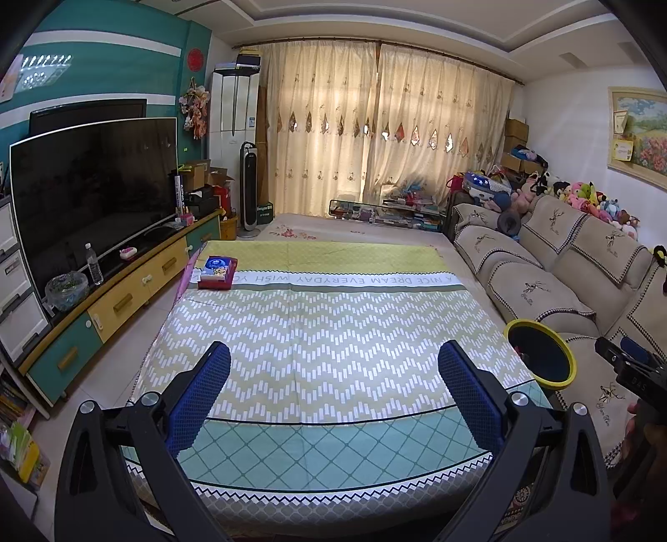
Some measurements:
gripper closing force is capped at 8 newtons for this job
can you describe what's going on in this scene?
two dark gripper arms with blue pads reach over a big surface covered in a patterned cloth, with a red packet lying near the far left side. a large tv sits on a long cabinet on the left, and a beige sofa with stuffed toys along its back runs down the right. closed cream curtains cover the far wall.
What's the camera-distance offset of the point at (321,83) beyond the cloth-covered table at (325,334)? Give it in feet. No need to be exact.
Close to 6ft.
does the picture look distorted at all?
yes, wide-angle with dark rounded corners
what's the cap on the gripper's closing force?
8 newtons
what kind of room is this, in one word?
lounge
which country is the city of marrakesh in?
marrakesh is in morocco.
